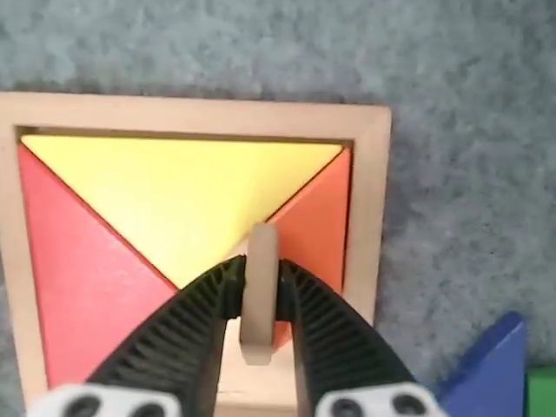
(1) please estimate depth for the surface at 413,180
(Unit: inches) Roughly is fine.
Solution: 5 in
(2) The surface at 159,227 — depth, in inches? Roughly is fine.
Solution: 5 in
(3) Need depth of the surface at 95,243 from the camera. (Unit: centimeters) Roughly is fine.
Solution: 13 cm
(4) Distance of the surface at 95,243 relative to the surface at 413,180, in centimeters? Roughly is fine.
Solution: 10 cm
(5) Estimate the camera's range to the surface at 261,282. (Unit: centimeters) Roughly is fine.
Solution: 11 cm
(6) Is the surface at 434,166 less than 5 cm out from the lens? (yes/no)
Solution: no
